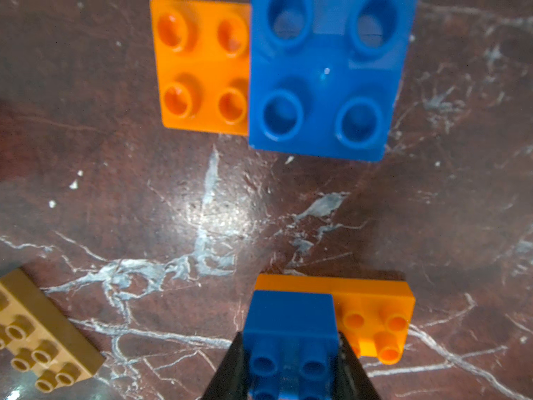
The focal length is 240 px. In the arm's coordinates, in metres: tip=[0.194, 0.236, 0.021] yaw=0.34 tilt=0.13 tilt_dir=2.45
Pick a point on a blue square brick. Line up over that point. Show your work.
Blue square brick: at (291, 315)
Spot straight below the gripper: (289, 342)
Offset right in the picture ≈ 0.001 m
Offset up in the picture ≈ 0.018 m
Picture right, in the arm's axes = (cos(yaw), sin(yaw)) = (cos(0.34), sin(0.34)) = (0.943, 0.333)
Picture up, in the arm's axes = (-sin(yaw), cos(yaw)) = (-0.333, 0.943)
Move = offset right × picture right + offset up × picture up = 0.001 × (0.943, 0.333) + 0.018 × (-0.333, 0.943) = (-0.005, 0.017) m
Target = tip + move = (0.194, 0.236) + (-0.005, 0.017) = (0.189, 0.253) m
Length of the move = √((-0.005)² + 0.017²) = 0.018 m
Already lined up (within 0.02 m)? 0.018 < 0.02, so yes
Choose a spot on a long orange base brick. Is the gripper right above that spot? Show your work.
Long orange base brick: at (373, 304)
Spot straight below the gripper: (289, 342)
Offset right in the picture ≈ 0.033 m
Offset up in the picture ≈ 0.015 m
Picture right, in the arm's axes = (cos(yaw), sin(yaw)) = (cos(0.34), sin(0.34)) = (0.943, 0.333)
Picture up, in the arm's axes = (-sin(yaw), cos(yaw)) = (-0.333, 0.943)
Move = offset right × picture right + offset up × picture up = 0.033 × (0.943, 0.333) + 0.015 × (-0.333, 0.943) = (0.026, 0.025) m
Target = tip + move = (0.194, 0.236) + (0.026, 0.025) = (0.220, 0.261) m
Length of the move = √(0.026² + 0.025²) = 0.036 m
Lined up (within 0.02 m)? 0.036 ≥ 0.02, so no
